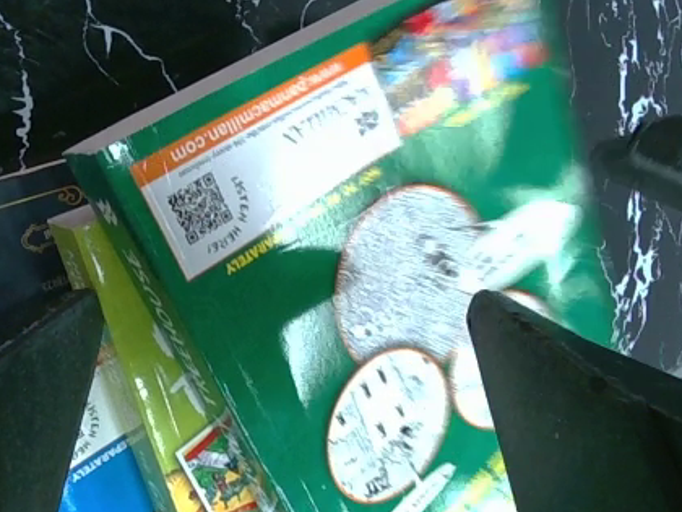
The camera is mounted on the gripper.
What's the camera's distance to the spot at (x=544, y=73)? No need to be exact.
The camera is 20 cm from the spot at (x=544, y=73).
Do you think the spot at (x=17, y=428) or the spot at (x=65, y=280) is closer to the camera?
That's the spot at (x=17, y=428).
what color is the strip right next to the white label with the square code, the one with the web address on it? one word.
orange
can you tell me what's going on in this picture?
a thick green book with round line drawings on its cover lies over a few other books on a black marble-look surface, with dark gripper fingers reaching in from the edges.
Give me the depth of the spot at (x=207, y=46). No need to be exact.
Around 23 cm.
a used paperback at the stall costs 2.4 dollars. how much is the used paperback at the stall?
the used paperback costs 2.4 dollars.
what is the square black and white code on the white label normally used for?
it's normally scanned with a phone to open a link or some online content.
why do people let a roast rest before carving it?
resting helps the meat hold on to its juices when it's cut.
Would you say the yellow-green cover at pixel (x=127, y=373) is behind the spot at (x=650, y=403), depth-wise, from the camera's view? Answer yes or no.
Yes
